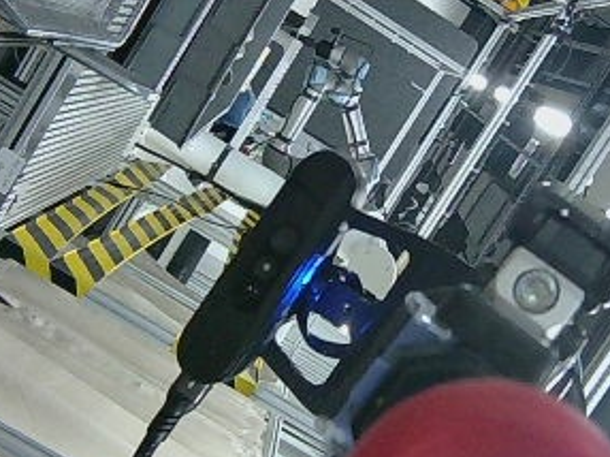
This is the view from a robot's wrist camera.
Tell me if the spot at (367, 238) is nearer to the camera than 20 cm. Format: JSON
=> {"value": false}
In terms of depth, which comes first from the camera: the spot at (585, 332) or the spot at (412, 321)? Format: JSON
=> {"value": "spot at (585, 332)"}
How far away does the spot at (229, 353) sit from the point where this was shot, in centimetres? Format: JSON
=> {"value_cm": 32.8}
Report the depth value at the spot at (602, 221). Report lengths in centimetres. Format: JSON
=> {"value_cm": 23.6}
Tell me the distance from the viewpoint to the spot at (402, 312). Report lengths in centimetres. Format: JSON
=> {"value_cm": 27.9}
